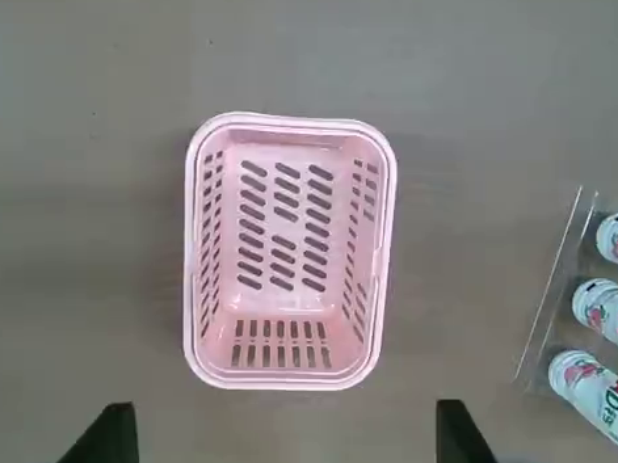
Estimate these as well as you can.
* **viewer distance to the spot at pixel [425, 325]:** 0.687 meters.
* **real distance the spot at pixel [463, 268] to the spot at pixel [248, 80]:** 0.366 meters.
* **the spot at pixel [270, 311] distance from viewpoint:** 0.662 meters.
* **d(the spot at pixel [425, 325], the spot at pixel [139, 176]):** 0.418 meters.
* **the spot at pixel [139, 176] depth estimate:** 0.617 meters.
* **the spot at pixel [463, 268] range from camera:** 0.673 meters.
